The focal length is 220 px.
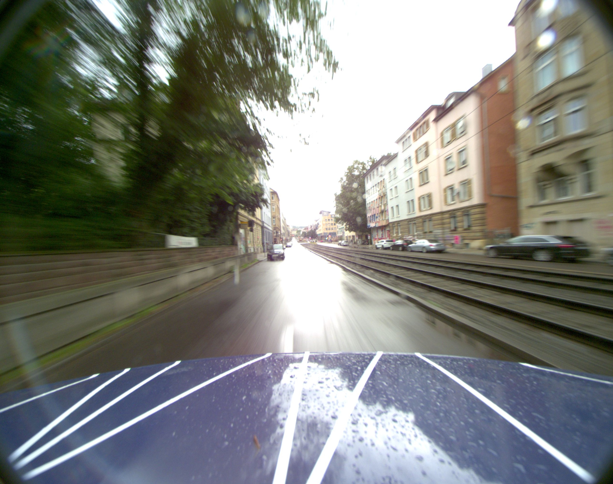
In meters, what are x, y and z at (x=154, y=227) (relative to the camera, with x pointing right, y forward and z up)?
(-7.13, 9.99, 0.80)

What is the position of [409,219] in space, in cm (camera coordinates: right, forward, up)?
(1547, 3266, 371)

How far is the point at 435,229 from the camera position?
2671 centimetres

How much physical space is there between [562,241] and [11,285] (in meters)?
19.9

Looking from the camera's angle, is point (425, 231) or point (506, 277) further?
point (425, 231)

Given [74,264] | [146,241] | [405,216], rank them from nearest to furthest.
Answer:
1. [74,264]
2. [146,241]
3. [405,216]

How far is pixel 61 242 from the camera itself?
568 cm

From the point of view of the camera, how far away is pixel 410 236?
3240 cm

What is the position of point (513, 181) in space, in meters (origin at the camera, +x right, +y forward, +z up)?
(19.27, 20.21, 5.90)

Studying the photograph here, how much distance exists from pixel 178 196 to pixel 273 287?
27.0 ft

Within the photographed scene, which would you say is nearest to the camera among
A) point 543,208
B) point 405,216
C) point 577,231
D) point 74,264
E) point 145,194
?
point 74,264

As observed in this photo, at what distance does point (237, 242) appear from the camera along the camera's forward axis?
19927 millimetres

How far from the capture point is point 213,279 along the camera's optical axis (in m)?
8.85

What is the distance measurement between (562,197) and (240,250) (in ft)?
78.8

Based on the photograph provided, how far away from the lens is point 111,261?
6243 mm

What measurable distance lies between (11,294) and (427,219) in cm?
3265

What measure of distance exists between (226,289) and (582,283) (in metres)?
10.9

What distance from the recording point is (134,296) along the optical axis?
456cm

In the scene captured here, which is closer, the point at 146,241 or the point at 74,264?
the point at 74,264

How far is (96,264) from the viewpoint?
19.1 feet

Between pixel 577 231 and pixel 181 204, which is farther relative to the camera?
pixel 577 231

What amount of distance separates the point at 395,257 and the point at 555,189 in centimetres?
1153

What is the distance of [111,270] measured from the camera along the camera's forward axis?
20.5 ft
